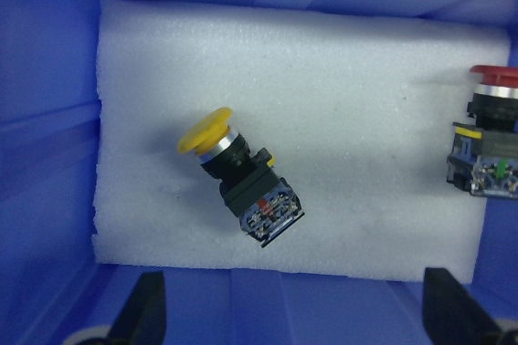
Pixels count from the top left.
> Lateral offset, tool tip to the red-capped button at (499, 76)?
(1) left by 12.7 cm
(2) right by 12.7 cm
2
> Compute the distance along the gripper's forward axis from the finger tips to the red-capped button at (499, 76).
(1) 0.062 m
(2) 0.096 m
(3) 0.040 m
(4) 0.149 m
2
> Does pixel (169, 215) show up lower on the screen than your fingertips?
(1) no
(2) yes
1
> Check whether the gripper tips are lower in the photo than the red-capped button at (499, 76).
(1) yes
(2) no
1
